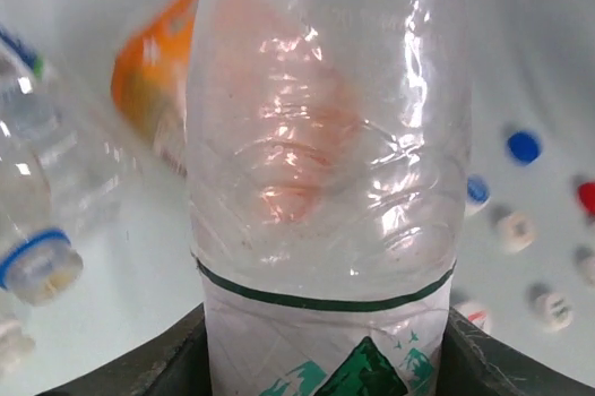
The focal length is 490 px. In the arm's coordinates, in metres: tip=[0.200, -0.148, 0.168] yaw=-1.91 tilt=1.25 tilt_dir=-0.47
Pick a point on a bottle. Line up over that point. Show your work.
Bottle: pixel (330, 131)
Going straight down, the gripper lands at: (328, 306)
Error right in the image ≈ -0.026 m
Error up in the image ≈ 0.011 m
Image right, in the arm's axes = (cos(yaw), sin(yaw)) = (cos(-1.91), sin(-1.91)) = (-0.333, -0.943)
Image up, in the arm's axes = (-sin(yaw), cos(yaw)) = (0.943, -0.333)
Move = error right * image right + error up * image up = -0.026 * (-0.333, -0.943) + 0.011 * (0.943, -0.333) = (0.019, 0.021) m
New position = tip + move = (0.200, -0.148) + (0.019, 0.021) = (0.219, -0.127) m
Distance to move = sqrt(0.019^2 + 0.021^2) = 0.028 m
Lined up before the move (within 0.02 m)? 0.028 >= 0.02, so no
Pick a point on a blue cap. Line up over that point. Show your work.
Blue cap: pixel (524, 146)
Going straight down, the gripper lands at: (328, 306)
Error right in the image ≈ 0.248 m
Error up in the image ≈ 0.203 m
Image right, in the arm's axes = (cos(yaw), sin(yaw)) = (cos(-1.91), sin(-1.91)) = (-0.333, -0.943)
Image up, in the arm's axes = (-sin(yaw), cos(yaw)) = (0.943, -0.333)
Move = error right * image right + error up * image up = 0.248 * (-0.333, -0.943) + 0.203 * (0.943, -0.333) = (0.109, -0.301) m
New position = tip + move = (0.200, -0.148) + (0.109, -0.301) = (0.309, -0.449) m
Distance to move = sqrt(0.109^2 + (-0.301)^2) = 0.320 m
Lined up before the move (within 0.02 m)? 0.320 >= 0.02, so no
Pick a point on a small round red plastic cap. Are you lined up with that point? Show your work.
Small round red plastic cap: pixel (594, 191)
Going straight down, the gripper lands at: (328, 306)
Error right in the image ≈ 0.331 m
Error up in the image ≈ 0.174 m
Image right, in the arm's axes = (cos(yaw), sin(yaw)) = (cos(-1.91), sin(-1.91)) = (-0.333, -0.943)
Image up, in the arm's axes = (-sin(yaw), cos(yaw)) = (0.943, -0.333)
Move = error right * image right + error up * image up = 0.331 * (-0.333, -0.943) + 0.174 * (0.943, -0.333) = (0.054, -0.370) m
New position = tip + move = (0.200, -0.148) + (0.054, -0.370) = (0.254, -0.518) m
Distance to move = sqrt(0.054^2 + (-0.370)^2) = 0.374 m
Lined up (within 0.02 m)? 0.374 >= 0.02, so no
